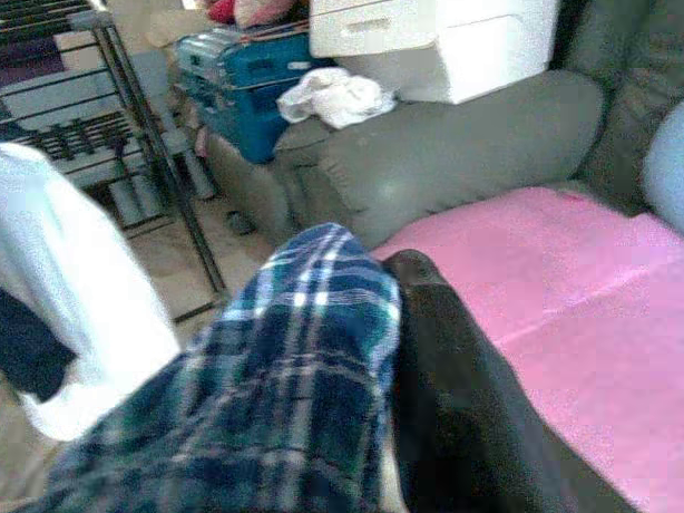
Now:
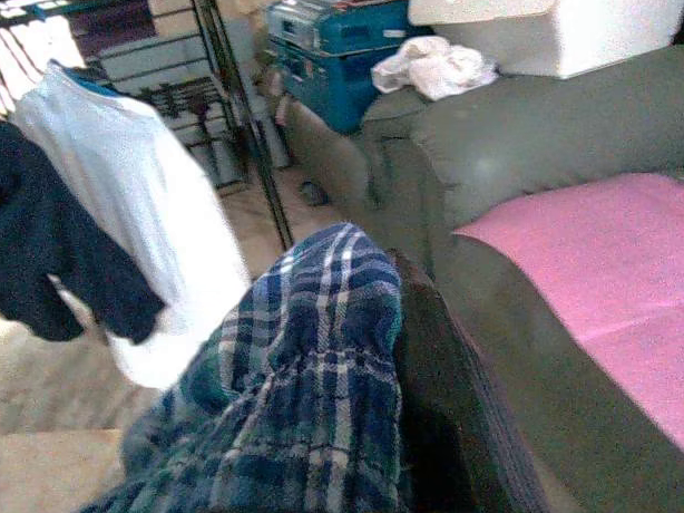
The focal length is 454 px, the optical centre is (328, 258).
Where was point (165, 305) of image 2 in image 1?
[75, 355]
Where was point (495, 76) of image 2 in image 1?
[393, 104]
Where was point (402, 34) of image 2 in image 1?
[306, 66]
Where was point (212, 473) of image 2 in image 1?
on the gripper
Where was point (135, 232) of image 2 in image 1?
[33, 282]
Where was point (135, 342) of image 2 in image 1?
[45, 398]
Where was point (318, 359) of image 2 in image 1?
on the gripper
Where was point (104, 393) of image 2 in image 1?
[18, 457]
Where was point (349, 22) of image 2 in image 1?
[253, 56]
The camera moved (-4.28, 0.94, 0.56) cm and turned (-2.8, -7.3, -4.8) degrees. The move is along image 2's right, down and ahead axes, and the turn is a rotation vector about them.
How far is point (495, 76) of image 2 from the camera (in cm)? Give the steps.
In image 1: (393, 104)
Lens distortion: small
Corrected for the turn = (393, 104) rotated by (2.8, 7.3, 4.8) degrees = (470, 83)
Parallax in x = 470 - 495 = -25 px
Pixels from centre = 470 - 328 = 142 px
Depth = (focal length × move right - pixels from centre × move ahead) / parallax = (454 × (-4.28) - 142 × 0.56) / (-25) = (-1943.12 - 79.52) / (-25) = -2022.64 / (-25) = 80.9 cm
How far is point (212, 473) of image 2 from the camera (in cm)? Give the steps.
In image 1: it moves with the camera, so can't triangulate
Depth by eye ≈ 6.4 cm
